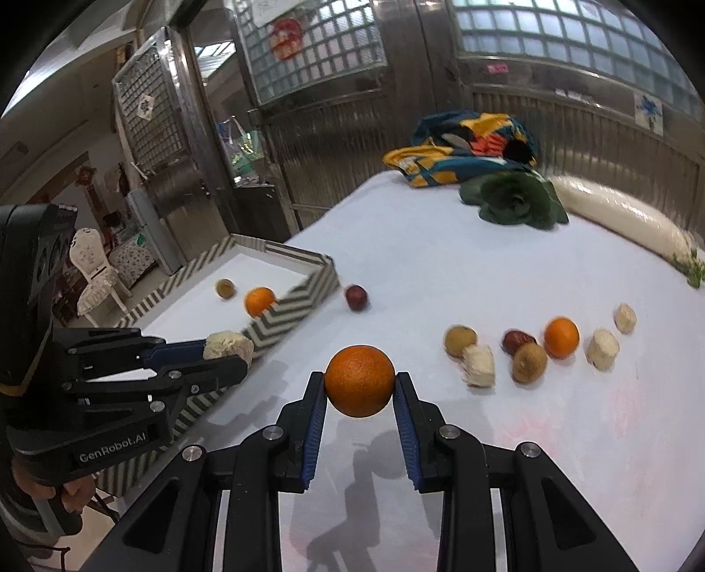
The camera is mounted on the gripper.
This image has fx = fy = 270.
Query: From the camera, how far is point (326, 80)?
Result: approximately 0.615 metres
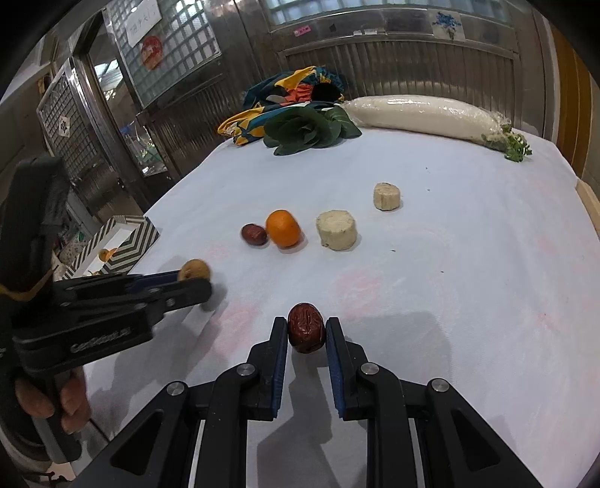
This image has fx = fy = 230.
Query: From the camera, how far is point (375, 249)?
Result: approximately 0.174 metres
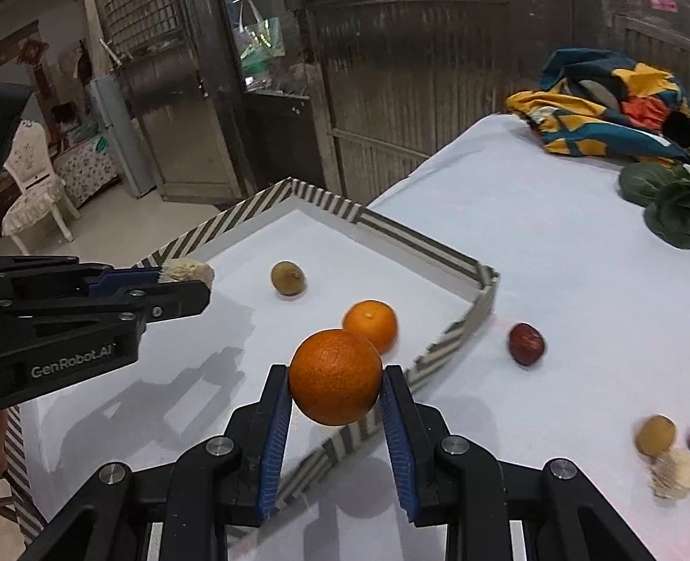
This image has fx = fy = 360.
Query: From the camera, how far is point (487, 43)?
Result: approximately 0.573 metres
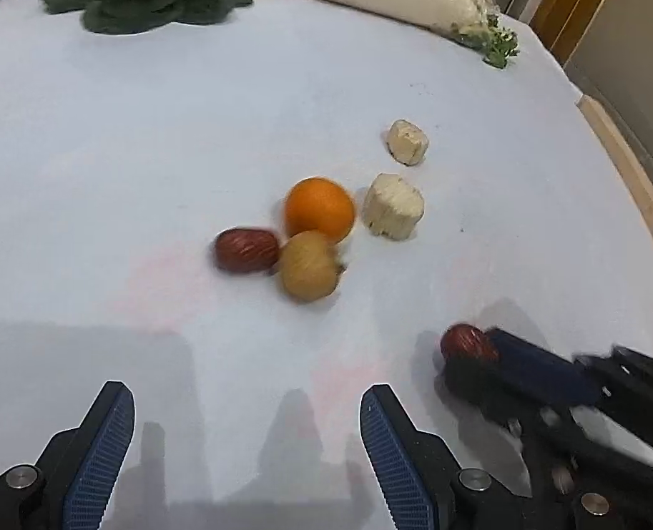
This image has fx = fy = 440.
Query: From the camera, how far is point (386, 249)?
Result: approximately 0.219 metres
